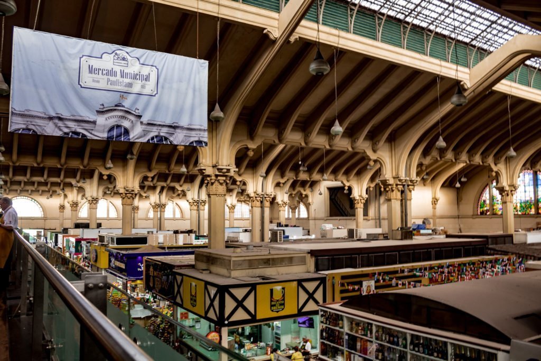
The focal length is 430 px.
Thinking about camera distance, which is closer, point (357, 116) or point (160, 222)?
point (357, 116)

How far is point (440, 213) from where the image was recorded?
130 ft

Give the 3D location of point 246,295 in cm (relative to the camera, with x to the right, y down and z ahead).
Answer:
(-69, 327, 1223)

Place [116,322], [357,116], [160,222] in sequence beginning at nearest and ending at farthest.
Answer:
[116,322] → [357,116] → [160,222]

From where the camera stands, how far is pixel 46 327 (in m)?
3.34

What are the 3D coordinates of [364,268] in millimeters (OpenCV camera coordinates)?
(3373, 3174, 15430)

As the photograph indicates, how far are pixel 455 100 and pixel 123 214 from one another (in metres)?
19.2

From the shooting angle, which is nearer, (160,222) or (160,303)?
(160,303)

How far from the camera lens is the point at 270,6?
520 inches

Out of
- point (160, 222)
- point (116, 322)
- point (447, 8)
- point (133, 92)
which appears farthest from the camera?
point (160, 222)

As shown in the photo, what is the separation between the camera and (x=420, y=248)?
18.0 m

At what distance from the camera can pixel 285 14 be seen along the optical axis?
1276cm

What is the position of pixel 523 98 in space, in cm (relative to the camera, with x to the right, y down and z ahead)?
(1172, -379, 1984)

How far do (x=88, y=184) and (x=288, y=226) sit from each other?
1580 centimetres

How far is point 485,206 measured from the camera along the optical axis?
123 feet

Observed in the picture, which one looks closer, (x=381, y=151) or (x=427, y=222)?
(x=381, y=151)

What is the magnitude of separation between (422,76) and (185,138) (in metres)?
11.4

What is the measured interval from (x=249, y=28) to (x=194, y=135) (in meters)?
4.68

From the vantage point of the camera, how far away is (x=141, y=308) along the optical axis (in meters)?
2.78

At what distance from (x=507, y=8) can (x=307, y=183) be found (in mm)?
32927

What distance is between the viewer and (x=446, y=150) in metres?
24.1

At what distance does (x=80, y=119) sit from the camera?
9.14m

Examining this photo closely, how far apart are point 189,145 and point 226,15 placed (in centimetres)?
438
